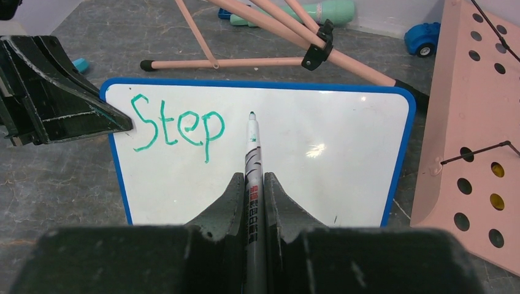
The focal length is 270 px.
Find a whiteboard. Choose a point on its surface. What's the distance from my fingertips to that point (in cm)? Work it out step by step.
Where the fingertips would meet: pixel (256, 178), depth ~ 14.9 cm
Whiteboard: pixel (336, 127), depth ~ 24.8 cm
Ahead = object depth - fingertip depth = 24.8 - 14.9 = 9.9 cm
Right of the fingertips ~ 7.4 cm
Down from the fingertips ~ -3.7 cm
Distance = sqrt(ahead**2 + right**2 + down**2) = sqrt(9.9**2 + 7.4**2 + (-3.7)**2) = 12.9 cm
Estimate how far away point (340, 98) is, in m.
0.240
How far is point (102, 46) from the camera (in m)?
0.537
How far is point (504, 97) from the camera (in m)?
0.367
